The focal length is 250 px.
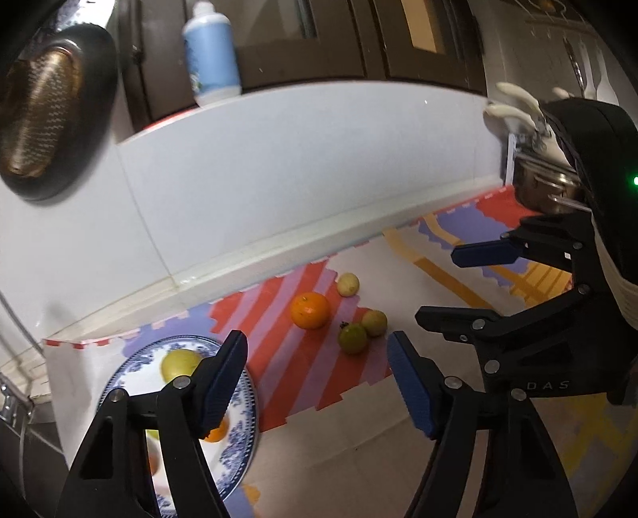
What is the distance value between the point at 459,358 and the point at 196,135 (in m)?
0.360

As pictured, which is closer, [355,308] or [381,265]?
[355,308]

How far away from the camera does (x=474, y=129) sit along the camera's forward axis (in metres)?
0.360

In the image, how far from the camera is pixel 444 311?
0.122 metres

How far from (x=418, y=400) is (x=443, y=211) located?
0.413 metres

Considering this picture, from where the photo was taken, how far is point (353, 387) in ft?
0.652

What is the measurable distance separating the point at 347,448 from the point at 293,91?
364mm

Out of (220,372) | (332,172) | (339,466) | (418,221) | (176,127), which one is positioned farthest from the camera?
(418,221)

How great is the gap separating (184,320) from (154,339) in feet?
0.176

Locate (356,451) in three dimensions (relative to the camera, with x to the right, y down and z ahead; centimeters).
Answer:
(3.1, 14.0, 15.0)

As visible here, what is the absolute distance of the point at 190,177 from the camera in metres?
0.241

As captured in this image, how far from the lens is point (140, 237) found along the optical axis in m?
0.247

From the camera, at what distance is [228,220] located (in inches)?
11.38

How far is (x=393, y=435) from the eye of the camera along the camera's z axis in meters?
0.155

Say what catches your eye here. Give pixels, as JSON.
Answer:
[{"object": "blue pump bottle", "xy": [209, 60]}]

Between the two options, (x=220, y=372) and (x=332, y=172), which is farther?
(x=332, y=172)

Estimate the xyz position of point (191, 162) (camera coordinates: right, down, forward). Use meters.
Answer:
(-0.141, -0.123, 0.233)

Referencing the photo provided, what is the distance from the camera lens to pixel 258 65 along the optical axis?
249mm
